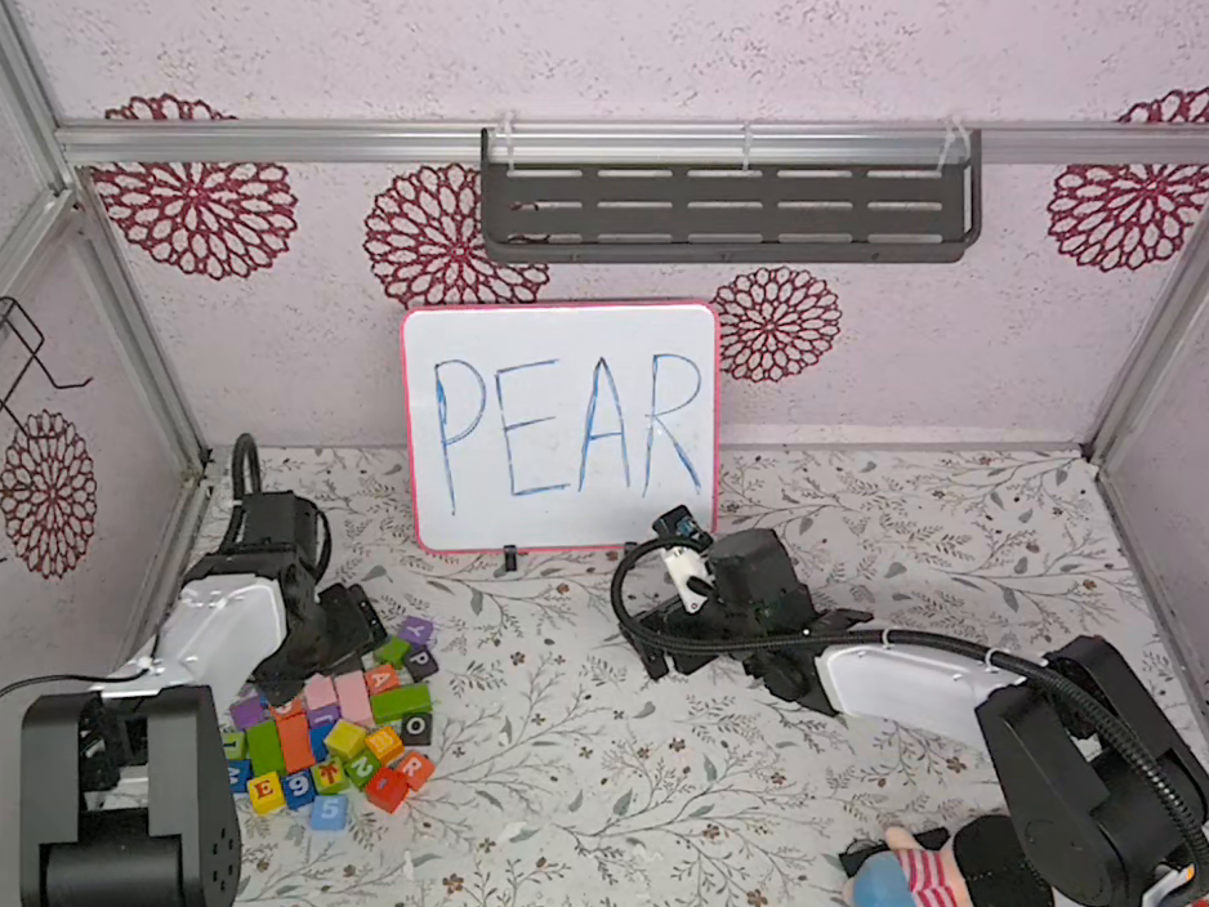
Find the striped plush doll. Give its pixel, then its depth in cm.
(910, 901), 80.7 cm
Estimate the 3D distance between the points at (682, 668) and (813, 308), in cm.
49.1
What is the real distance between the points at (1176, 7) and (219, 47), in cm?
87.6
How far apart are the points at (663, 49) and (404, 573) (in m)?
0.62
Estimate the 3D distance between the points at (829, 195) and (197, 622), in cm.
70.5
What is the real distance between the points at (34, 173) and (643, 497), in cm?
69.9
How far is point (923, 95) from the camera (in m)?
0.93
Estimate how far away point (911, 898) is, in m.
0.81
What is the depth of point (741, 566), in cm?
77.9
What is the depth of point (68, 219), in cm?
94.4
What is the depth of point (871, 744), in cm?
98.3
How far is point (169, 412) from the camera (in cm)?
119.8
